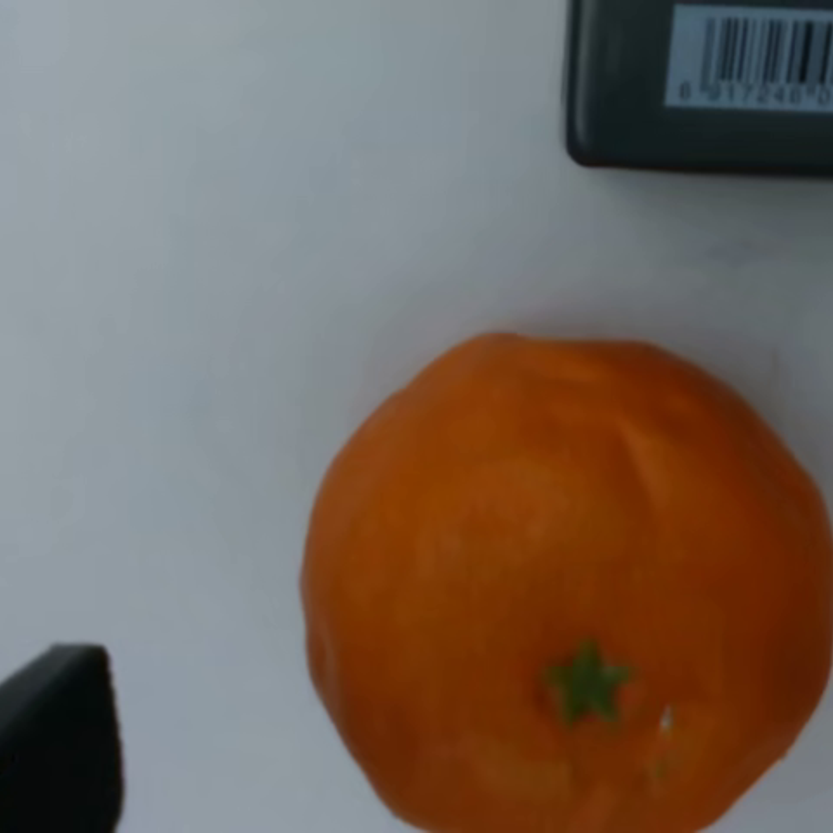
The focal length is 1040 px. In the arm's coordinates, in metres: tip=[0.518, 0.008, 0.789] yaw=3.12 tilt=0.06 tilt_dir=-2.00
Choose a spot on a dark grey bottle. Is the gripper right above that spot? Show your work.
Dark grey bottle: pixel (774, 89)
Where the gripper would land: (496, 643)
Offset right in the picture ≈ 0.040 m
Offset up in the picture ≈ 0.064 m
Picture right, in the arm's axes = (cos(yaw), sin(yaw)) = (cos(3.12), sin(3.12)) = (-1.000, 0.022)
Picture up, in the arm's axes = (-sin(yaw), cos(yaw)) = (-0.022, -1.000)
Move = offset right × picture right + offset up × picture up = 0.040 × (-1.000, 0.022) + 0.064 × (-0.022, -1.000) = (-0.041, -0.063) m
Goal = tip + move = (0.518, 0.008) + (-0.041, -0.063) = (0.477, -0.055) m
Distance to move = √((-0.041)² + (-0.063)²) = 0.075 m
Lined up (within 0.02 m)? 0.075 ≥ 0.02, so no
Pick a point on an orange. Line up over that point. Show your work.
Orange: pixel (566, 575)
Where the gripper would land: (496, 643)
Offset right in the picture ≈ 0.009 m
Offset up in the picture ≈ 0.009 m
Picture right, in the arm's axes = (cos(yaw), sin(yaw)) = (cos(3.12), sin(3.12)) = (-1.000, 0.022)
Picture up, in the arm's axes = (-sin(yaw), cos(yaw)) = (-0.022, -1.000)
Move = offset right × picture right + offset up × picture up = 0.009 × (-1.000, 0.022) + 0.009 × (-0.022, -1.000) = (-0.009, -0.009) m
Goal = tip + move = (0.518, 0.008) + (-0.009, -0.009) = (0.509, -0.001) m
Distance to move = √((-0.009)² + (-0.009)²) = 0.013 m
Already lined up (within 0.02 m)? 0.013 < 0.02, so yes
